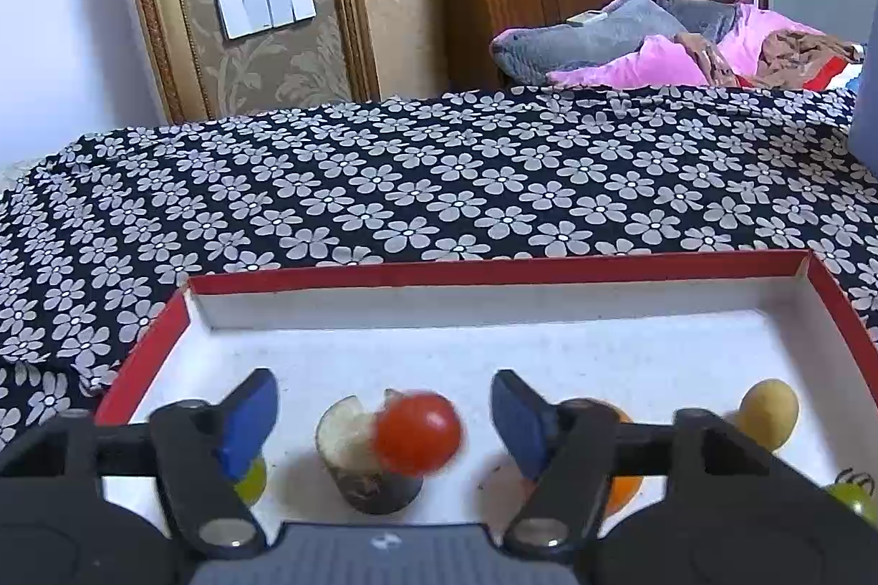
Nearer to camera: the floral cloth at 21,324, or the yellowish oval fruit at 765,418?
the yellowish oval fruit
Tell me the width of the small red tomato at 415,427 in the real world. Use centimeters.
2.4 centimeters
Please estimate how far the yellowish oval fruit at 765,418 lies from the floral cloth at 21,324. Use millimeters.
419 millimeters
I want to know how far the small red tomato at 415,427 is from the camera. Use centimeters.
13.6 centimeters
